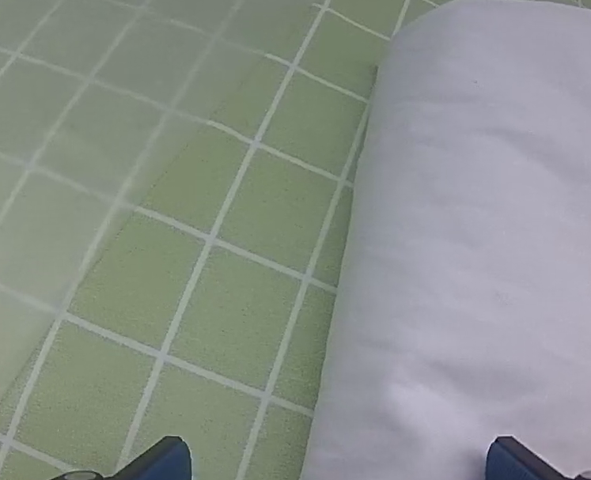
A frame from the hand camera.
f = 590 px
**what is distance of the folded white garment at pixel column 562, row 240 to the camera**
About 16.9 centimeters

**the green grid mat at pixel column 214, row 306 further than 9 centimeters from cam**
Yes

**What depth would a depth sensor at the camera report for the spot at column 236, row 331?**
About 19.9 centimeters

